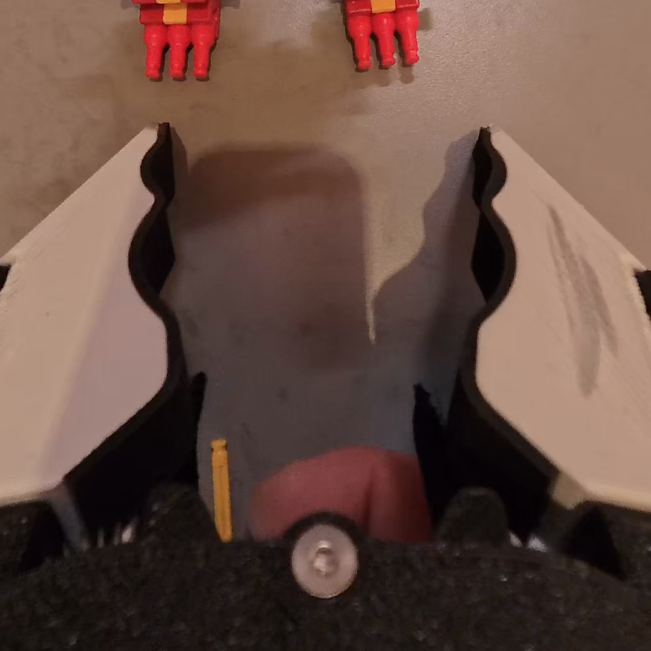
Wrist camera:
| pixel [615, 372] to pixel [22, 206] dist (centimeters) | 14.2 |
| pixel [615, 372] distance from lens (centimeters) | 7.7 |
| pixel [5, 369] / pixel [57, 515] distance (centimeters) | 2.1 |
| pixel [348, 409] depth from viewpoint (centimeters) | 14.8 |
| estimated depth of pixel [459, 393] (centimeters) | 7.8 |
| farther from camera (pixel [277, 190] vs pixel [57, 515]) | pixel [277, 190] |
